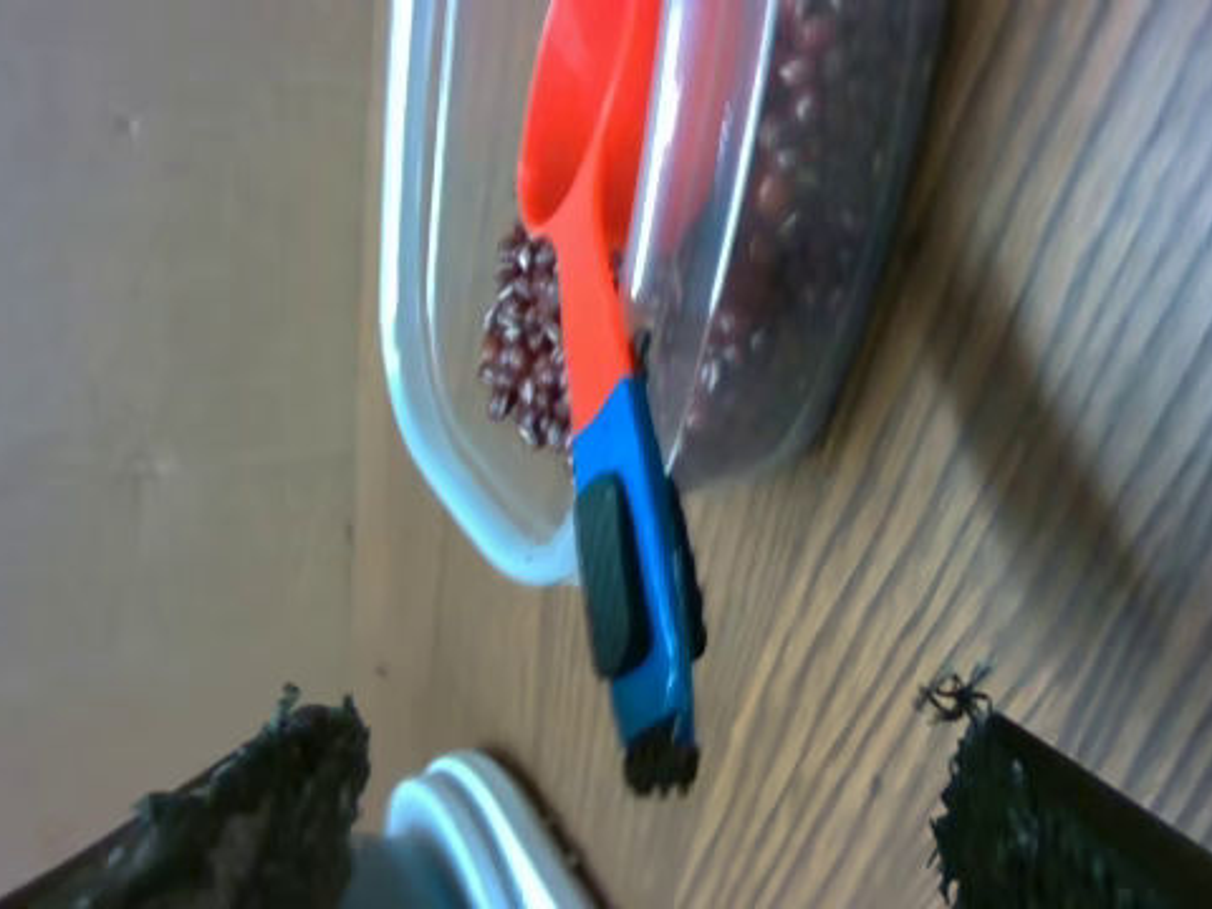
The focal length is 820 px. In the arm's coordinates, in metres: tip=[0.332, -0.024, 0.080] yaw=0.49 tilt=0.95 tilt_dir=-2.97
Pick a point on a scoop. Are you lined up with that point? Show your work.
Scoop: pixel (599, 39)
Spot straight below the gripper: (685, 744)
Gap right in the picture ≈ -0.090 m
Gap up in the picture ≈ 0.108 m
Picture right, in the arm's axes = (cos(yaw), sin(yaw)) = (cos(0.49), sin(0.49)) = (0.882, 0.471)
Picture up, in the arm's axes = (-sin(yaw), cos(yaw)) = (-0.471, 0.882)
Move = gap right × picture right + gap up × picture up = -0.090 × (0.882, 0.471) + 0.108 × (-0.471, 0.882) = (-0.130, 0.053) m
Goal = tip + move = (0.332, -0.024) + (-0.130, 0.053) = (0.202, 0.029) m
Length of the move = √((-0.130)² + 0.053²) = 0.140 m
Lined up (within 0.02 m)? 0.140 ≥ 0.02, so no
